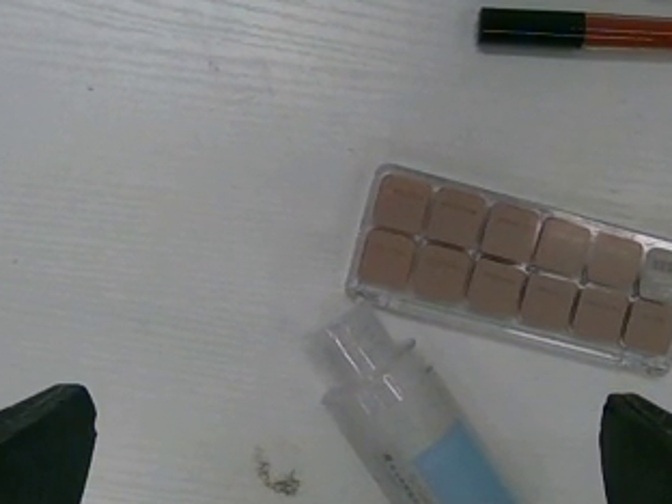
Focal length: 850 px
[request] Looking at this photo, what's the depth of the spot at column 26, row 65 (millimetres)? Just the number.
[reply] 312
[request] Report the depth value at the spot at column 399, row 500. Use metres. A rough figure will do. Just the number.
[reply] 0.29
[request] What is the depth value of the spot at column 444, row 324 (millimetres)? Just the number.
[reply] 320
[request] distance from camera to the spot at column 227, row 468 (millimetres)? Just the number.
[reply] 319
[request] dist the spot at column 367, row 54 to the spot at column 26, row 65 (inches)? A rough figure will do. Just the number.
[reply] 5
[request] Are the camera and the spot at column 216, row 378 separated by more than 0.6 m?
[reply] No
